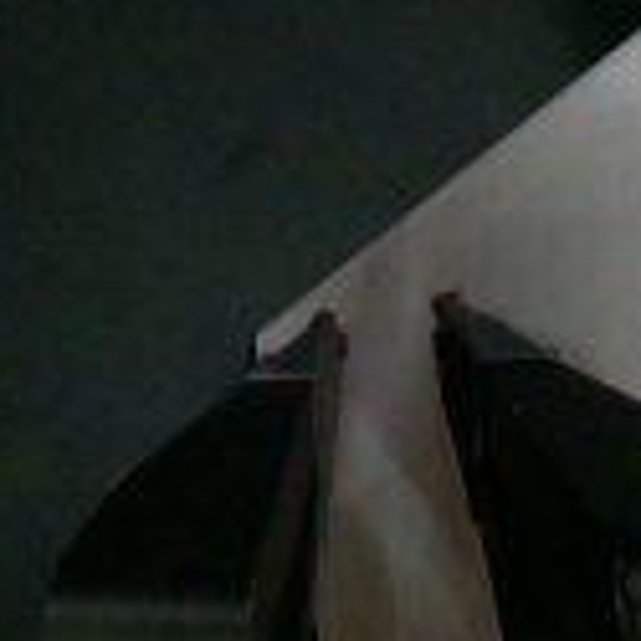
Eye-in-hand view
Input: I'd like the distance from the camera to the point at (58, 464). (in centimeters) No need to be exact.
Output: 19 centimeters.
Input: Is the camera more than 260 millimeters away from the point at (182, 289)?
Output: No.
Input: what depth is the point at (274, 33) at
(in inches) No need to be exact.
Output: 9 inches.
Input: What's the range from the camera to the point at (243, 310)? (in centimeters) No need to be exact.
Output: 20 centimeters.
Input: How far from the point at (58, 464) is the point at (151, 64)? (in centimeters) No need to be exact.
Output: 8 centimeters.
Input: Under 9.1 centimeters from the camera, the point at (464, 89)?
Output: No.
